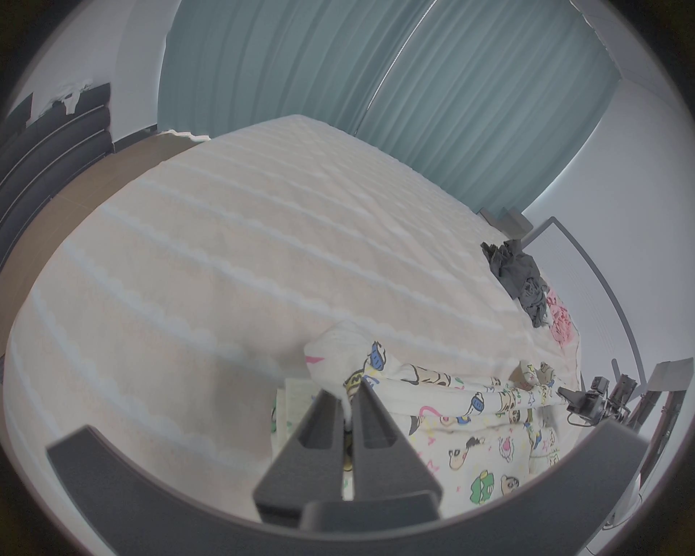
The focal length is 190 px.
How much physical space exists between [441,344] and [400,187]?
557 mm

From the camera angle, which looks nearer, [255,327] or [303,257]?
[255,327]

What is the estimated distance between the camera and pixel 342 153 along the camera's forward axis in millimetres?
579

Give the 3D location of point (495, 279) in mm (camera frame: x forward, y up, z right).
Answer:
(514, -5, 482)

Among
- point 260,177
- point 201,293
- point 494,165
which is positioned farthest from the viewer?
point 494,165

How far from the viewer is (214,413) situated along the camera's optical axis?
101mm

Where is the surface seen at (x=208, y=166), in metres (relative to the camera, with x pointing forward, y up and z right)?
(0.265, 0.206, -0.255)

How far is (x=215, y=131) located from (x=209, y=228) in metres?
1.65

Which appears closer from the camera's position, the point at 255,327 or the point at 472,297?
the point at 255,327

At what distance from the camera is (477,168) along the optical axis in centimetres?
116.5

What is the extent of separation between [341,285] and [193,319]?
162 mm

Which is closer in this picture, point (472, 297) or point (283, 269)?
point (283, 269)

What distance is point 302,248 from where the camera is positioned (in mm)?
240

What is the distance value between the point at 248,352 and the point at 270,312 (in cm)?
4.4

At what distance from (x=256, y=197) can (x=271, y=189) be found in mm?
40

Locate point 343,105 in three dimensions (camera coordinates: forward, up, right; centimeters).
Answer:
(94.7, 111.7, -2.3)

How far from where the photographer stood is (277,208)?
0.878 feet

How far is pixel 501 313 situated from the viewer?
0.39 metres

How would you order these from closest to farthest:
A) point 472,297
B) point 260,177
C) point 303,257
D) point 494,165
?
point 303,257 < point 260,177 < point 472,297 < point 494,165

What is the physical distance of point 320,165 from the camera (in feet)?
1.41

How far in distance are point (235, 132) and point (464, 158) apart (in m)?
1.49

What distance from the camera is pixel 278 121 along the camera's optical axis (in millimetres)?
591

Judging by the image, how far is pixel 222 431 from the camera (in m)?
0.10
